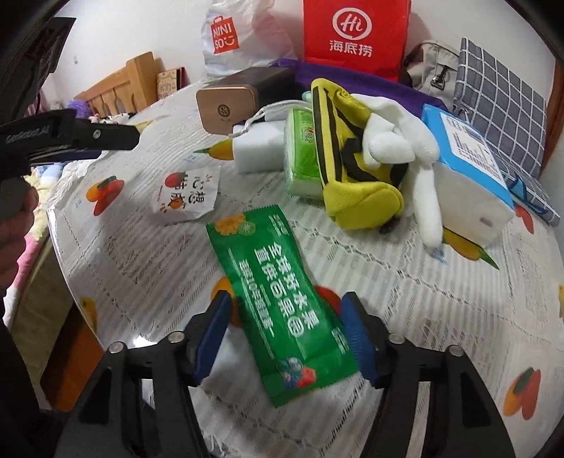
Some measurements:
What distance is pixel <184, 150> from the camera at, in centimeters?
The depth is 21.9cm.

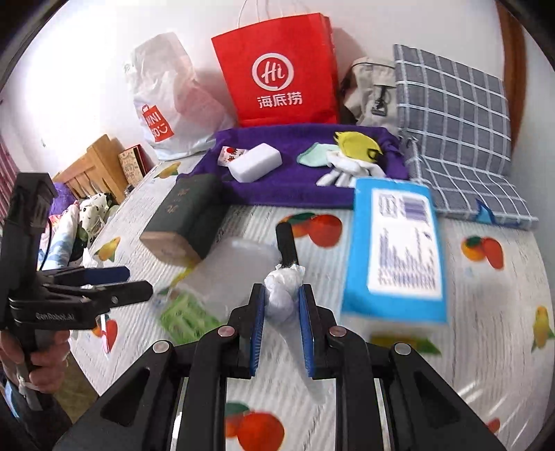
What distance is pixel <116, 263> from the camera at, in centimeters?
The depth is 30.0cm.

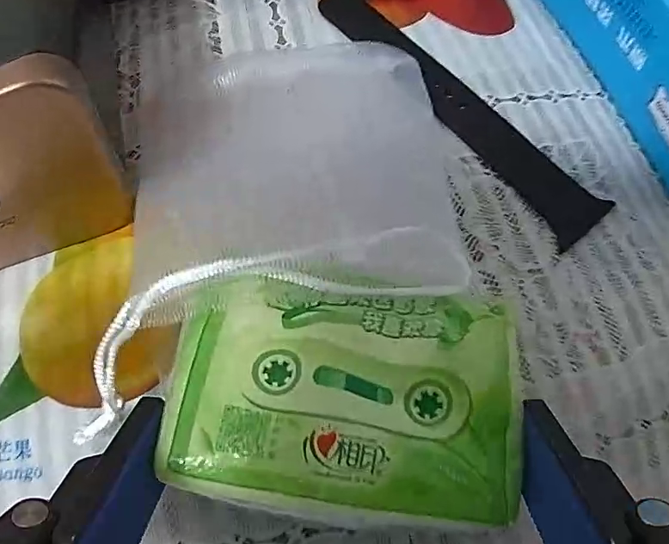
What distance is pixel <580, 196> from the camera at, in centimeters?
The depth is 16.0cm.

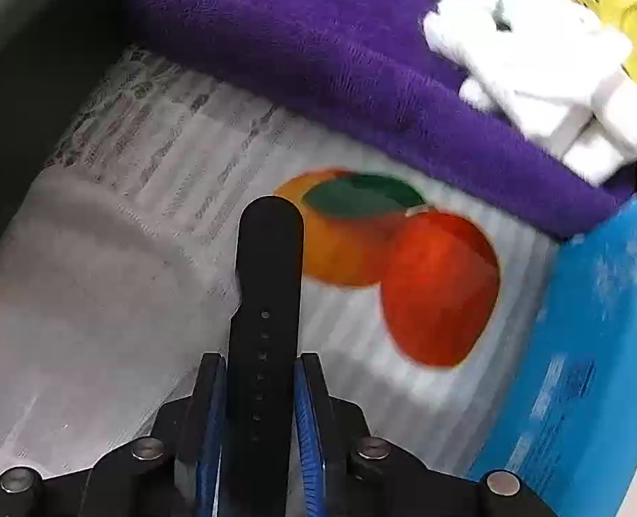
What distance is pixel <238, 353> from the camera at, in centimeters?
The depth is 12.2cm.

